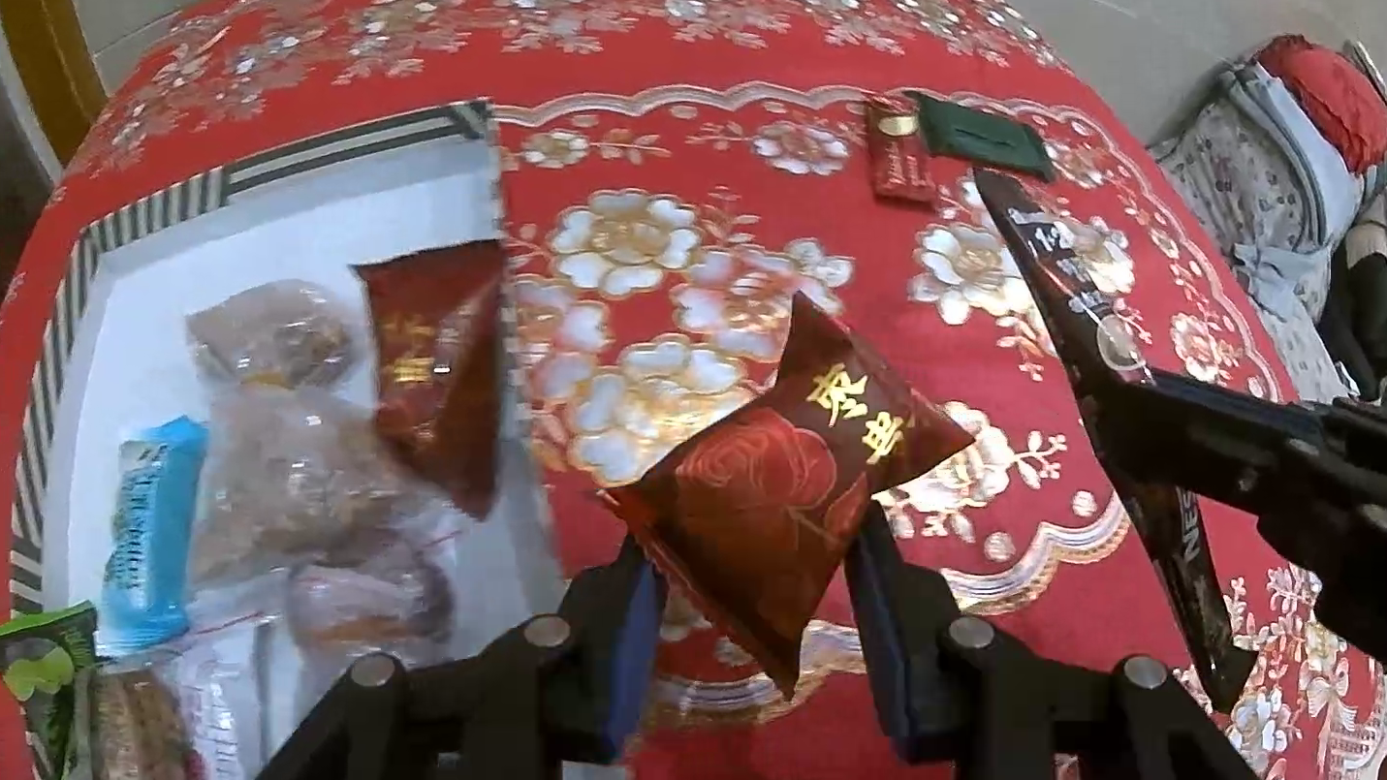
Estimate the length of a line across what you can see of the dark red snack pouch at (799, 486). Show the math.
True span: about 5.8 cm
Edge pixels: (690, 599), (904, 380)
Span in pixels = sqrt((904 - 690)^2 + (599 - 380)^2) = 306 px
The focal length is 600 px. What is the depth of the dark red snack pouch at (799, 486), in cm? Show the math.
Depth = focal length * true span / span in pixels = 600 * 5.8 / 306 = 11.4 cm
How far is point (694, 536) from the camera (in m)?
0.100
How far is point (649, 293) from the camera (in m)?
0.219
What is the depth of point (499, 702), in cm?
6.1
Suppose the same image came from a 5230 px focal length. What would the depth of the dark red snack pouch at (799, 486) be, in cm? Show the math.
Depth = focal length * true span / span in pixels = 5230 * 5.8 / 306 = 99.1 cm
